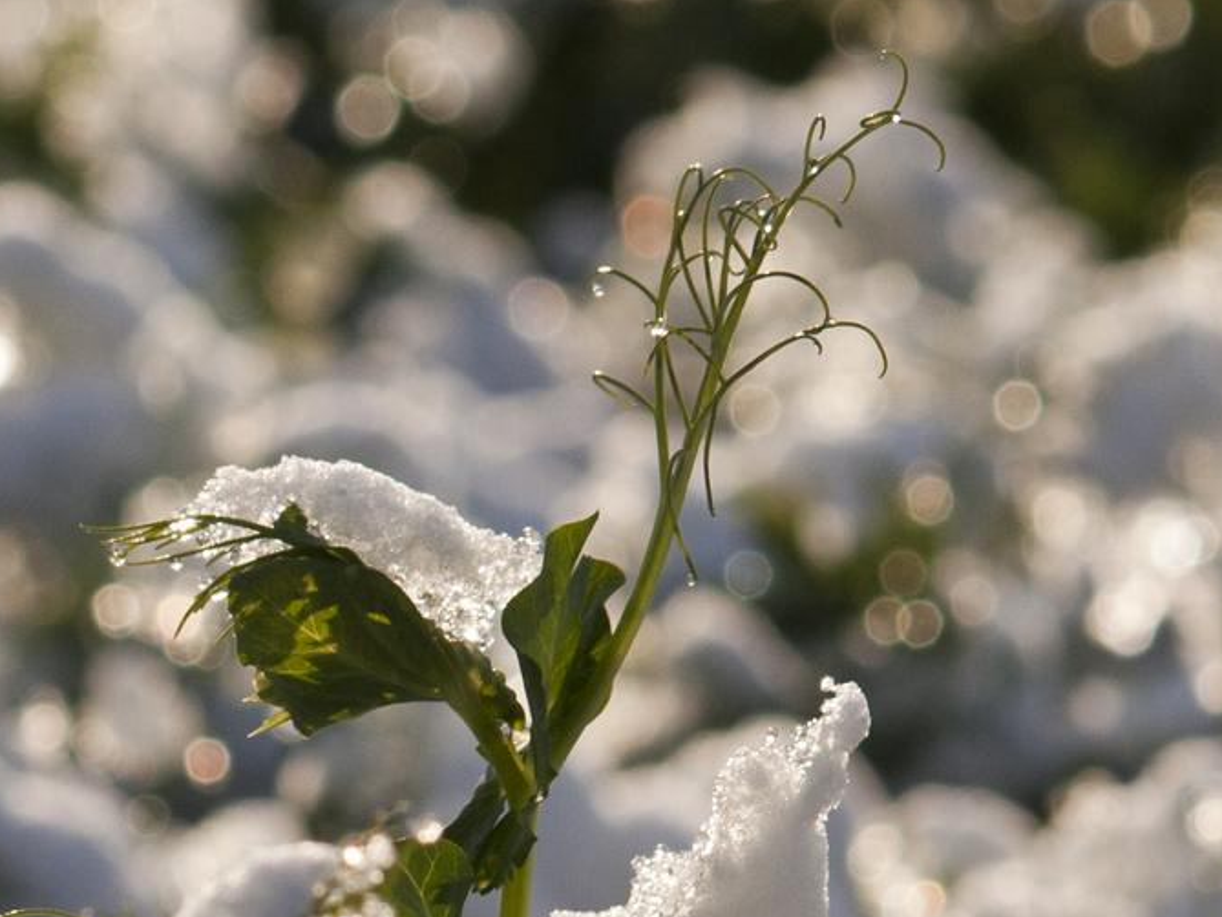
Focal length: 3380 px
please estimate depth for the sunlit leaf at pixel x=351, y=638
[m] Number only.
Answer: 0.528
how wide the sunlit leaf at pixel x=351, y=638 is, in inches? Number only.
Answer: 1.1
